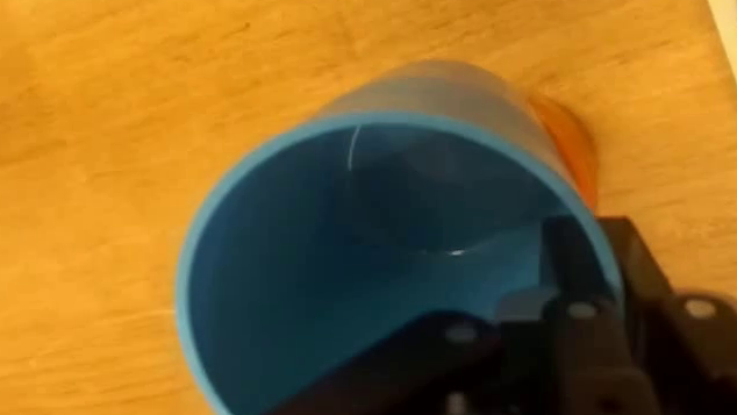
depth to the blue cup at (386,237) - 23.7 cm
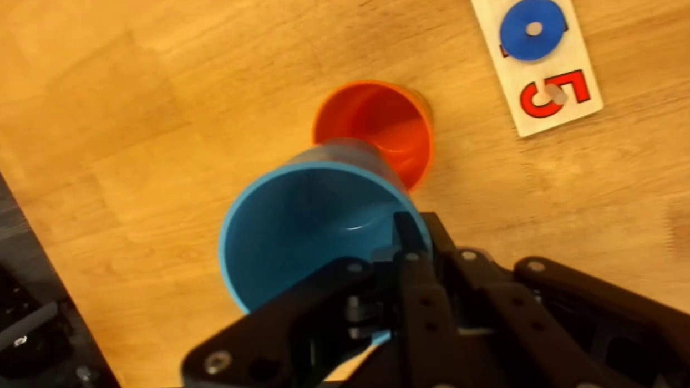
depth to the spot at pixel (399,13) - 30.2 cm
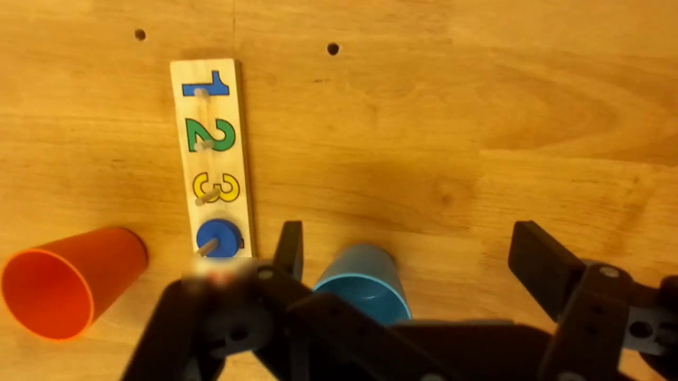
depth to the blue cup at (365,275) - 26.3 cm
